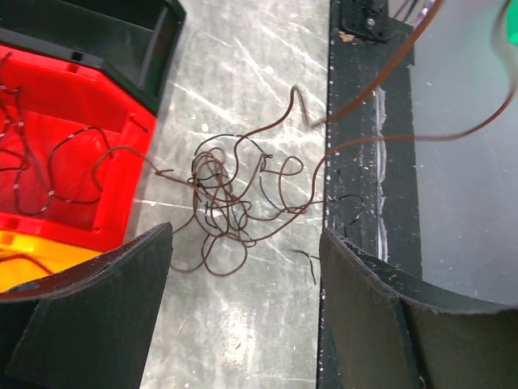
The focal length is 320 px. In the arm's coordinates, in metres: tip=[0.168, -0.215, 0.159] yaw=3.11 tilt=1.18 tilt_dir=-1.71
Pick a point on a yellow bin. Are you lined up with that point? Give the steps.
Yellow bin: at (57, 257)
Where the gripper would land, going straight down: (211, 260)
Offset right in the picture ≈ -0.105 m
Offset up in the picture ≈ -0.007 m
Picture right, in the arm's axes = (cos(yaw), sin(yaw)) = (cos(3.11), sin(3.11)) = (-1.000, 0.032)
Picture up, in the arm's axes = (-sin(yaw), cos(yaw)) = (-0.032, -1.000)
Move = offset right × picture right + offset up × picture up = -0.105 × (-1.000, 0.032) + (-0.007) × (-0.032, -1.000) = (0.105, 0.004) m
Target = tip + move = (0.168, -0.215) + (0.105, 0.004) = (0.273, -0.211) m
Length of the move = √(0.105² + 0.004²) = 0.105 m
Lined up (within 0.02 m)? 0.105 ≥ 0.02, so no
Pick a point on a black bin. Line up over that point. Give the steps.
Black bin: at (125, 38)
Where the gripper would land, going straight down: (211, 260)
Offset right in the picture ≈ -0.101 m
Offset up in the picture ≈ 0.216 m
Picture right, in the arm's axes = (cos(yaw), sin(yaw)) = (cos(3.11), sin(3.11)) = (-1.000, 0.032)
Picture up, in the arm's axes = (-sin(yaw), cos(yaw)) = (-0.032, -1.000)
Move = offset right × picture right + offset up × picture up = -0.101 × (-1.000, 0.032) + 0.216 × (-0.032, -1.000) = (0.094, -0.219) m
Target = tip + move = (0.168, -0.215) + (0.094, -0.219) = (0.262, -0.434) m
Length of the move = √(0.094² + (-0.219)²) = 0.238 m
Already lined up (within 0.02 m)? 0.238 ≥ 0.02, so no
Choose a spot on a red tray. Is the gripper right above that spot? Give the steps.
Red tray: at (65, 97)
Where the gripper would land, going straight down: (211, 260)
Offset right in the picture ≈ -0.126 m
Offset up in the picture ≈ 0.116 m
Picture right, in the arm's axes = (cos(yaw), sin(yaw)) = (cos(3.11), sin(3.11)) = (-1.000, 0.032)
Picture up, in the arm's axes = (-sin(yaw), cos(yaw)) = (-0.032, -1.000)
Move = offset right × picture right + offset up × picture up = -0.126 × (-1.000, 0.032) + 0.116 × (-0.032, -1.000) = (0.122, -0.120) m
Target = tip + move = (0.168, -0.215) + (0.122, -0.120) = (0.290, -0.335) m
Length of the move = √(0.122² + (-0.120)²) = 0.171 m
Lined up (within 0.02 m)? 0.171 ≥ 0.02, so no
